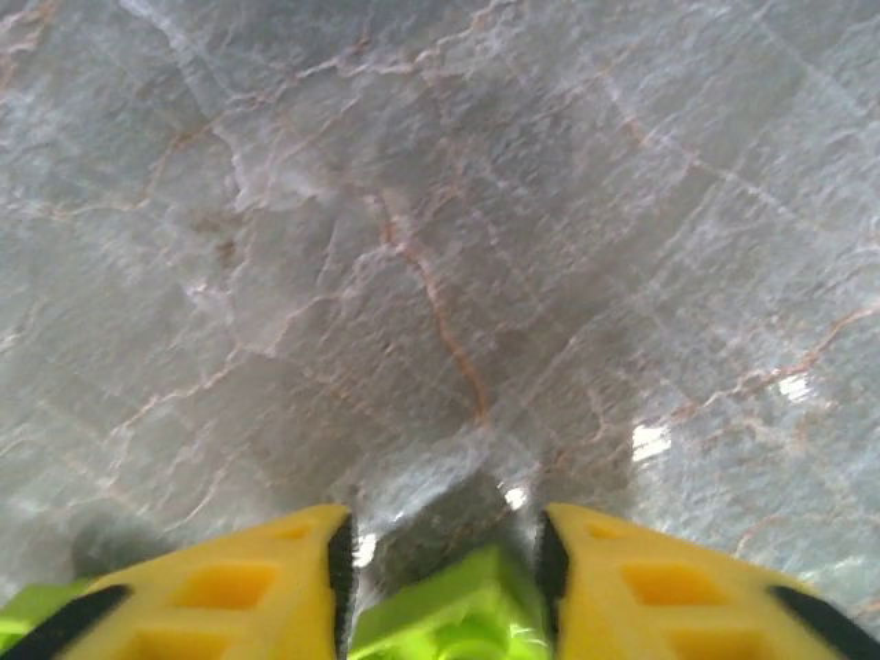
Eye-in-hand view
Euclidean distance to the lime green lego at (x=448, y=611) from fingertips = 13 millimeters.
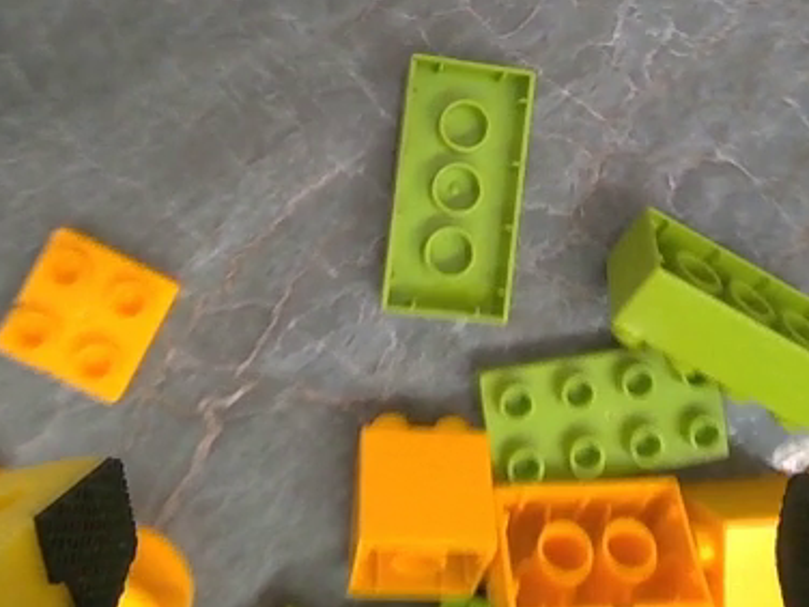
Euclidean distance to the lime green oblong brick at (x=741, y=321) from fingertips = 122 millimeters.
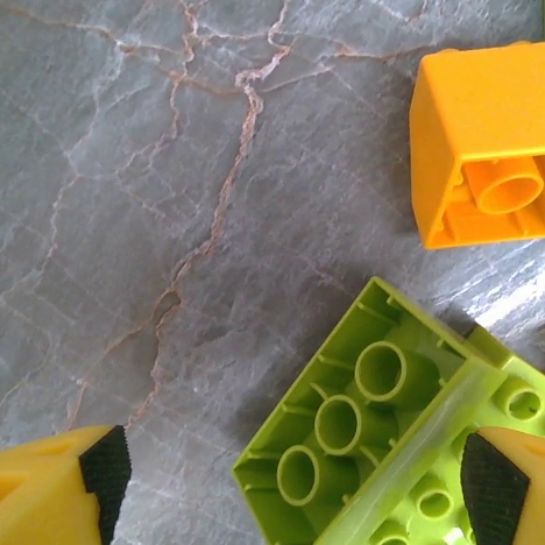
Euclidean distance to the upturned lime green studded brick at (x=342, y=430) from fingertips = 17 millimeters.
